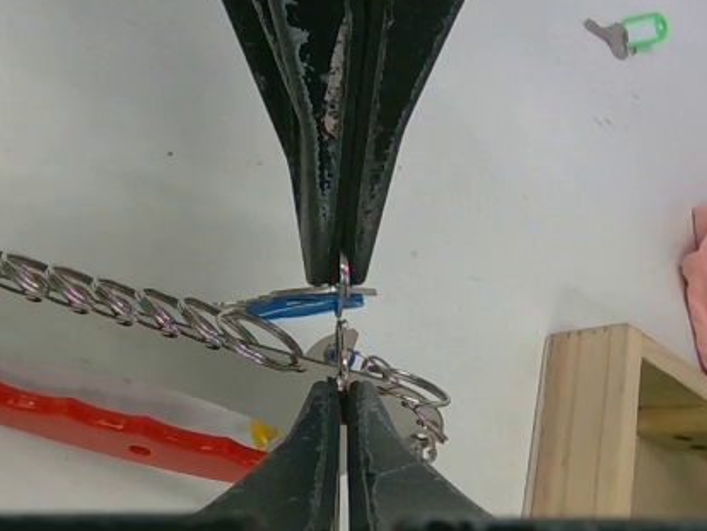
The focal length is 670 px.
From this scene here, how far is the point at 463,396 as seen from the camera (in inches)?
12.85

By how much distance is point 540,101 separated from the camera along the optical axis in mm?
419

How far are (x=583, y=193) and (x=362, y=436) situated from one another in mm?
364

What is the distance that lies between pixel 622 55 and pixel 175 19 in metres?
0.357

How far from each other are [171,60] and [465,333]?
185mm

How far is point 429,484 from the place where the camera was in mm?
86

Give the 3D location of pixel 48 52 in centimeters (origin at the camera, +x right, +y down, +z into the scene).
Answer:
(-10.4, -7.3, 23.3)

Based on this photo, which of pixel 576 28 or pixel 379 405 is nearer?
pixel 379 405

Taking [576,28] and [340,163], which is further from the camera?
[576,28]

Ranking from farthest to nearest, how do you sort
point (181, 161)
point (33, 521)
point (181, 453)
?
1. point (181, 161)
2. point (181, 453)
3. point (33, 521)

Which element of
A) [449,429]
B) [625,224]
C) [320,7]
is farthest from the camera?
[625,224]

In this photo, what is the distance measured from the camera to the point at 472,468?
32.0 cm

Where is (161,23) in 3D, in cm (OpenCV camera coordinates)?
(-7.4, -9.3, 26.3)

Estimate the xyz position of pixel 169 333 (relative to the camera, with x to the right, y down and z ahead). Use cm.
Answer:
(-4.0, 1.5, 14.3)

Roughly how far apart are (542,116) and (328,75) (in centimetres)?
33.2

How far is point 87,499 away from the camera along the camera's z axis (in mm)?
209

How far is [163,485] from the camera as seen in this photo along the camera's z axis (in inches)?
8.84

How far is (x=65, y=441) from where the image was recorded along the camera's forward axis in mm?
198

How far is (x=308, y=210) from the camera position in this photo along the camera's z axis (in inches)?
5.24

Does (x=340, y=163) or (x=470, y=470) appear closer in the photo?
(x=340, y=163)

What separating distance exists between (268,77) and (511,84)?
28.9cm

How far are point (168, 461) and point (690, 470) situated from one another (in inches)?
14.95

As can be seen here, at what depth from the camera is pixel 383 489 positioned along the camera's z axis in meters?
0.084
